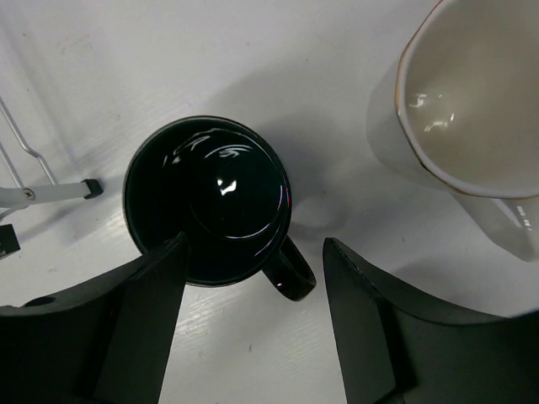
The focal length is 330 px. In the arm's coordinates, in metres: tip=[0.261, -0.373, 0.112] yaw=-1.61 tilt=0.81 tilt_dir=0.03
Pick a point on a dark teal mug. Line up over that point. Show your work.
Dark teal mug: at (209, 198)
Spot straight below the gripper: (269, 220)
Gap right in the image ≈ -0.044 m
Gap up in the image ≈ 0.015 m
Image right, in the arm's axes = (cos(yaw), sin(yaw)) = (cos(-1.61), sin(-1.61)) = (-0.039, -0.999)
Image up, in the arm's axes = (-sin(yaw), cos(yaw)) = (0.999, -0.039)
Move = gap right × image right + gap up × image up = -0.044 × (-0.039, -0.999) + 0.015 × (0.999, -0.039) = (0.017, 0.043) m
New position = tip + move = (0.261, -0.373) + (0.017, 0.043) = (0.278, -0.330) m
Distance to move = √(0.017² + 0.043²) = 0.046 m
Lined up to begin with (within 0.02 m)? 0.046 ≥ 0.02, so no
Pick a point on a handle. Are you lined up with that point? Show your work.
Handle: at (290, 271)
Spot straight below the gripper: (269, 220)
Gap right in the image ≈ 0.015 m
Gap up in the image ≈ -0.021 m
Image right, in the arm's axes = (cos(yaw), sin(yaw)) = (cos(-1.61), sin(-1.61)) = (-0.039, -0.999)
Image up, in the arm's axes = (-sin(yaw), cos(yaw)) = (0.999, -0.039)
Move = gap right × image right + gap up × image up = 0.015 × (-0.039, -0.999) + (-0.021) × (0.999, -0.039) = (-0.022, -0.014) m
New position = tip + move = (0.261, -0.373) + (-0.022, -0.014) = (0.239, -0.387) m
Distance to move = √((-0.022)² + (-0.014)²) = 0.026 m
Lined up (within 0.02 m)? 0.026 ≥ 0.02, so no
